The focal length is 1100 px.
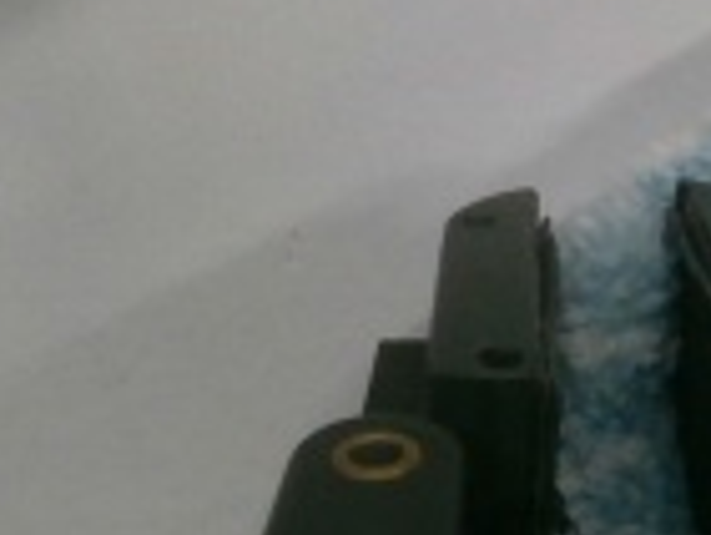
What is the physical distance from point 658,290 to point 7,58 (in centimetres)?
7.6

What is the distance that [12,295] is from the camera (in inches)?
4.52

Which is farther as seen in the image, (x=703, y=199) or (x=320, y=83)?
(x=320, y=83)

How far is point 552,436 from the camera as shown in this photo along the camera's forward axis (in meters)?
0.08

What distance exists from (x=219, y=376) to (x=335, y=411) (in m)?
0.01

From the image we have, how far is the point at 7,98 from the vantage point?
0.12 meters

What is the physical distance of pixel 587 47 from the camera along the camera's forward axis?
13.0 centimetres

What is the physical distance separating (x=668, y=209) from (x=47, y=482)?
6.3cm

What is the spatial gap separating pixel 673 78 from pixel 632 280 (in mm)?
44

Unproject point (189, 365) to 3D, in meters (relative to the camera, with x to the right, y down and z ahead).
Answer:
(-0.016, 0.010, 0.113)

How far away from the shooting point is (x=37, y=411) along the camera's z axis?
11.1cm

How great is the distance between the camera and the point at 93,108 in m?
0.12

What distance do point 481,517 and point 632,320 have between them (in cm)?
2.7

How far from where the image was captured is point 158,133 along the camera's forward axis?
0.401 ft

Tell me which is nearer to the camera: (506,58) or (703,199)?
(703,199)

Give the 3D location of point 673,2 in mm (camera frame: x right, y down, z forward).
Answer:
(40, -33, 133)

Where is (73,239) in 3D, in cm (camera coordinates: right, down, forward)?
(-2.8, -0.3, 11.7)

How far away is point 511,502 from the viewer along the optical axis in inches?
2.91

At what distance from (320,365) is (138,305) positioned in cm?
1.9

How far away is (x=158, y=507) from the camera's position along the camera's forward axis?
108mm
